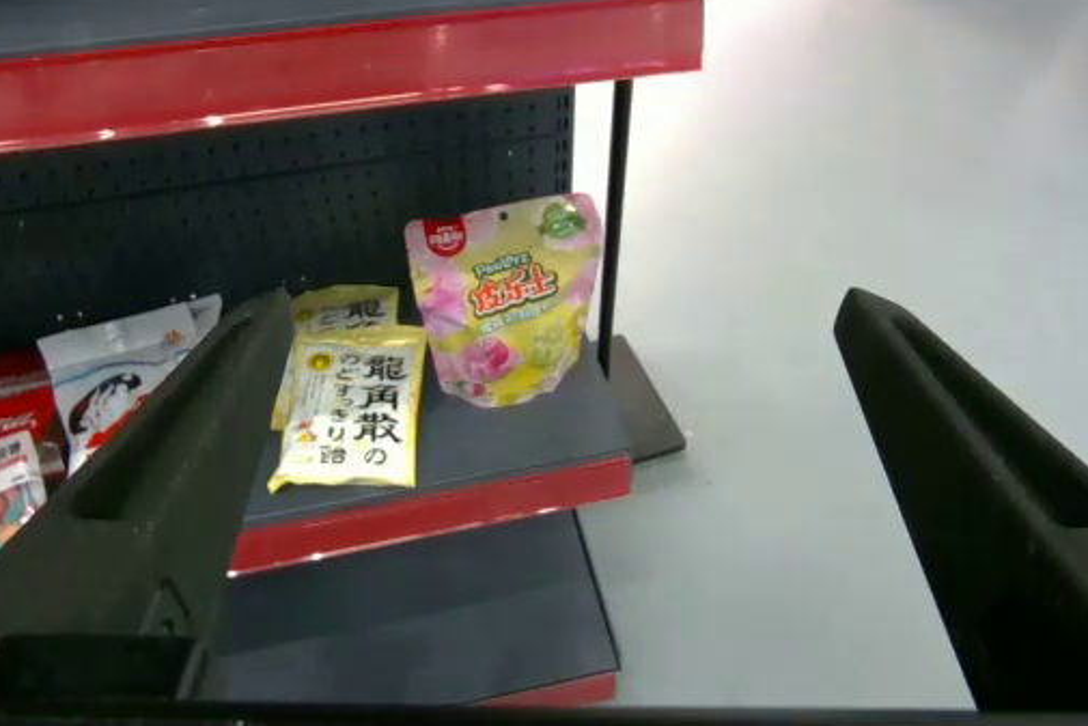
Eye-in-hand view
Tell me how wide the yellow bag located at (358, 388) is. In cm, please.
12.0
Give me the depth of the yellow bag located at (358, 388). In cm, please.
69.5
